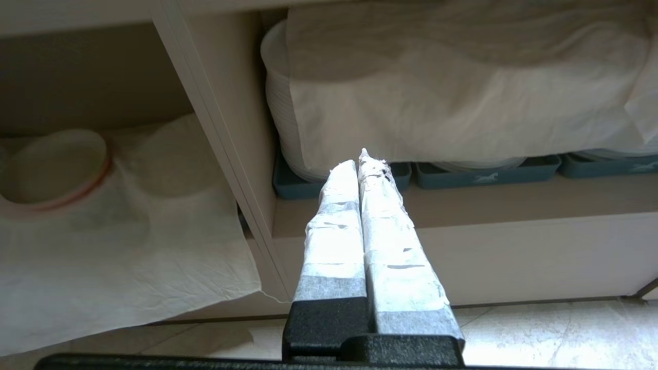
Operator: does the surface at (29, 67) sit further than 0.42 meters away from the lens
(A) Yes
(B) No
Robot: (A) Yes
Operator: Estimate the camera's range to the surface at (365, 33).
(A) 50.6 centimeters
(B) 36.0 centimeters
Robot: (A) 50.6 centimeters
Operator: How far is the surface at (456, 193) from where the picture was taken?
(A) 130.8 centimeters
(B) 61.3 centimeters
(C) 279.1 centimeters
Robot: (B) 61.3 centimeters
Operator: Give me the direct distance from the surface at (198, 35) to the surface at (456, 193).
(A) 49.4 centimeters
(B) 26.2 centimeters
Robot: (A) 49.4 centimeters
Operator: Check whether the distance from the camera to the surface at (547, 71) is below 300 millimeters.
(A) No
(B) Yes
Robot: (A) No
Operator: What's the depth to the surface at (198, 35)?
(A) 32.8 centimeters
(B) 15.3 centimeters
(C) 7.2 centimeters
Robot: (A) 32.8 centimeters
